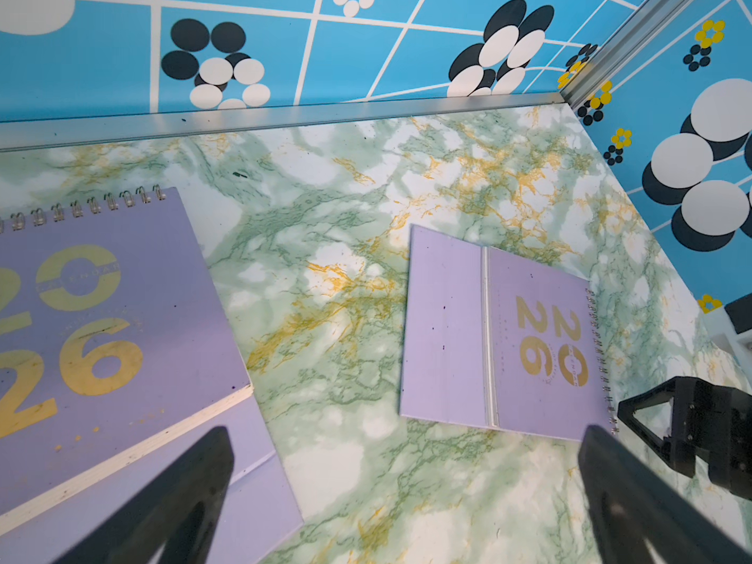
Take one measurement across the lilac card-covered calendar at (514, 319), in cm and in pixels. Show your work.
Physical span ≈ 16.1 cm
Edges: (500, 428), (523, 257)
Span in the image = √((523 - 500)² + (428 - 257)²) = 173 px
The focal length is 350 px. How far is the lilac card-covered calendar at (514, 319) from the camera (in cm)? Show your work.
Distance from the camera = focal length · physical span / span in the image = 350 · 16.1 / 173 = 32.6 cm
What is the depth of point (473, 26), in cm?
39.1
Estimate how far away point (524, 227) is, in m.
0.403
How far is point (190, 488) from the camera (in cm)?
7.9
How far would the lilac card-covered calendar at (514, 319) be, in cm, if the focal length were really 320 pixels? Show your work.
Distance from the camera = focal length · physical span / span in the image = 320 · 16.1 / 173 = 29.8 cm
